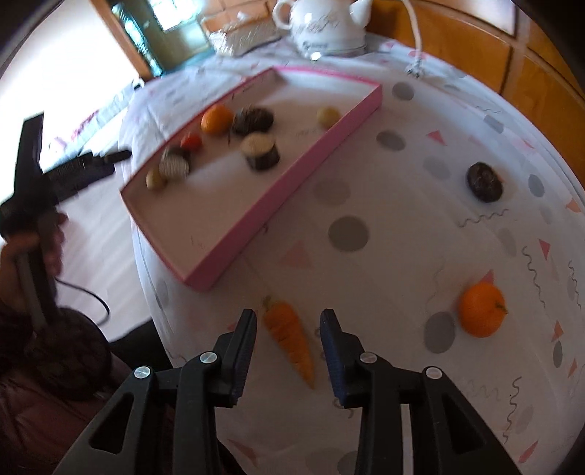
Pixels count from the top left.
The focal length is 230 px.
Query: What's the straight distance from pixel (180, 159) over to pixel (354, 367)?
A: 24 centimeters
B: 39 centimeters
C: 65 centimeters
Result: A
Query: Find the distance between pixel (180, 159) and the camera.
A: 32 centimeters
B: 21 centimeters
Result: B
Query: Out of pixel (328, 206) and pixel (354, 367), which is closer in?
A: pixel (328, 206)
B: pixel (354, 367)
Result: B
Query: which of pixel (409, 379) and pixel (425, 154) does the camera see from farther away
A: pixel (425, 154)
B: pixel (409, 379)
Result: A
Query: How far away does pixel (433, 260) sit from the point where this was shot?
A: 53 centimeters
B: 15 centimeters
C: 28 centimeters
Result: B
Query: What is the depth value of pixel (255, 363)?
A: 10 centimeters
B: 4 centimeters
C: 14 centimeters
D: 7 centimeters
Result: C
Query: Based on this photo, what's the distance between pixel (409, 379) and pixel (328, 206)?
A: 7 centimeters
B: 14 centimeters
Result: B
